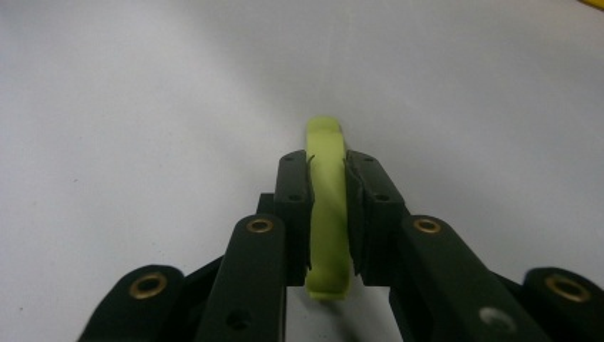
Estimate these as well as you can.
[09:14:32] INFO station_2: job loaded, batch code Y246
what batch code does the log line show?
Y246
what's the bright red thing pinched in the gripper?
it's yellow-green, not red
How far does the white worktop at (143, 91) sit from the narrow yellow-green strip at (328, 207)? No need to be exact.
4 in
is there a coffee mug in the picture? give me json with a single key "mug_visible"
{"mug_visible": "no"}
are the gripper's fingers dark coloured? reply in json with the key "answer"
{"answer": "yes"}
